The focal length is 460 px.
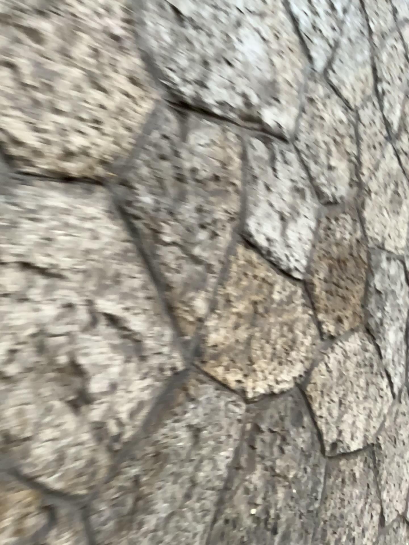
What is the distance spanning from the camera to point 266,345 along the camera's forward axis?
1.10 m

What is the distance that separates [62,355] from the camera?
71 centimetres

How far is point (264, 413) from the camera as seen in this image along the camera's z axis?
112 centimetres

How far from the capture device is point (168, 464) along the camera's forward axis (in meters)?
0.87

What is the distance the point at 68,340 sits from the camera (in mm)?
721

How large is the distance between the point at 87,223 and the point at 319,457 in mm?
986

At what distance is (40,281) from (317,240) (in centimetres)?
84

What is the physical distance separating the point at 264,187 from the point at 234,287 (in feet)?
0.88

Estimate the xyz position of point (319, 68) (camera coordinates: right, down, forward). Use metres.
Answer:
(0.33, -0.57, 1.31)

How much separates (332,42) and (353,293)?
0.77 meters

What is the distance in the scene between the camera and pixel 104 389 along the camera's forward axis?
2.51ft

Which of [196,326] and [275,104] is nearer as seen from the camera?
[196,326]

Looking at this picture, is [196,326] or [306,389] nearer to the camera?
[196,326]

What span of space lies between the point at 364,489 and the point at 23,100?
1535mm

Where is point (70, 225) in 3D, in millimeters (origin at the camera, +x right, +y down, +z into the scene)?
(-212, -65, 726)

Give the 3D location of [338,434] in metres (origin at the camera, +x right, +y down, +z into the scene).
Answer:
(0.41, 0.51, 1.40)

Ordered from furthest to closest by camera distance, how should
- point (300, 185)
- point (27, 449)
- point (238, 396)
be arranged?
point (300, 185) → point (238, 396) → point (27, 449)

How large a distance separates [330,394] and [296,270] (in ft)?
1.37

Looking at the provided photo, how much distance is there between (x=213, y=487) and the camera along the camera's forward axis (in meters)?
0.97

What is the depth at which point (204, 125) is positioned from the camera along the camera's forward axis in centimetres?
95

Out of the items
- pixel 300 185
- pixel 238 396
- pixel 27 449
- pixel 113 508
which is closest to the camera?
pixel 27 449

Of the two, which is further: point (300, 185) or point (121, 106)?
point (300, 185)

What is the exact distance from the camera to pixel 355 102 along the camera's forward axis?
1.48m
